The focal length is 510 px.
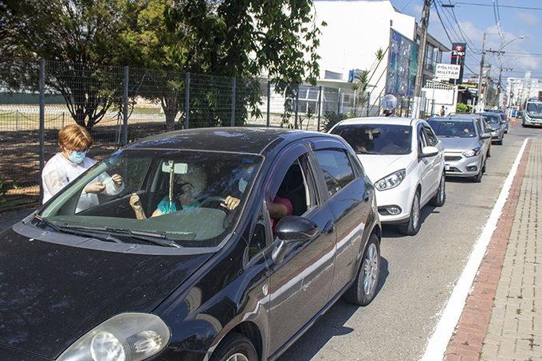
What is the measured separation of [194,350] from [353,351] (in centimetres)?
215

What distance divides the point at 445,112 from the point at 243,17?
148 ft

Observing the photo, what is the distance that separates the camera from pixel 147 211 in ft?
11.6

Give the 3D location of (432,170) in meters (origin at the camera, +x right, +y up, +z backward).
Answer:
(2.88, 0.17, -9.23)

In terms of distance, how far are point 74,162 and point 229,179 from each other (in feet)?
6.46

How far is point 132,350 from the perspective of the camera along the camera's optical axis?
2.18m

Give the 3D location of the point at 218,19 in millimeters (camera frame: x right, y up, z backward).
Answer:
(-1389, 4252, -13507)

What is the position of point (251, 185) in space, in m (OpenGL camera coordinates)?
(-0.13, -0.03, -3.26)

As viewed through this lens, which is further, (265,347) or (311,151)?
(311,151)

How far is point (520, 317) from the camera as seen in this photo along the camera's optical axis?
4858 mm

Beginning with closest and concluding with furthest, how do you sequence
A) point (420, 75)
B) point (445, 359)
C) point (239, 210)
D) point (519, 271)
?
1. point (239, 210)
2. point (445, 359)
3. point (519, 271)
4. point (420, 75)

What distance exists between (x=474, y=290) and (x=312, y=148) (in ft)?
8.99

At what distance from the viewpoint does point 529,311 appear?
500cm

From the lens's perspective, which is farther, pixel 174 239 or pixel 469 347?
pixel 469 347

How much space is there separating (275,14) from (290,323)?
10493 millimetres

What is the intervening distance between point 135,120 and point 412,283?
6202mm

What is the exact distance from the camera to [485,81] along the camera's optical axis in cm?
8014

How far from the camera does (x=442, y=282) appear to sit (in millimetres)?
5911

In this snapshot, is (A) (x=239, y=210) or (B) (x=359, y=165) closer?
(A) (x=239, y=210)

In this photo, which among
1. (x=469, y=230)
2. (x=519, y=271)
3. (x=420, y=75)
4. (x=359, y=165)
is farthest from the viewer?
(x=420, y=75)

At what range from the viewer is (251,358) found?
279 cm

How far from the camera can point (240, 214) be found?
3063 mm

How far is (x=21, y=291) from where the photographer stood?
2.50 metres
